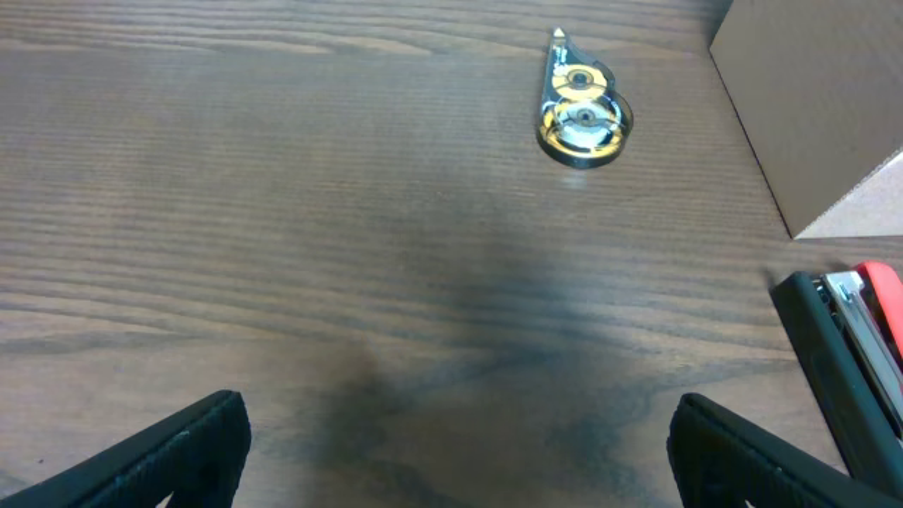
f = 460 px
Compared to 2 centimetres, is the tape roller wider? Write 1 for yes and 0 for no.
1
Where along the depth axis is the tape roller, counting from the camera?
22.7 centimetres
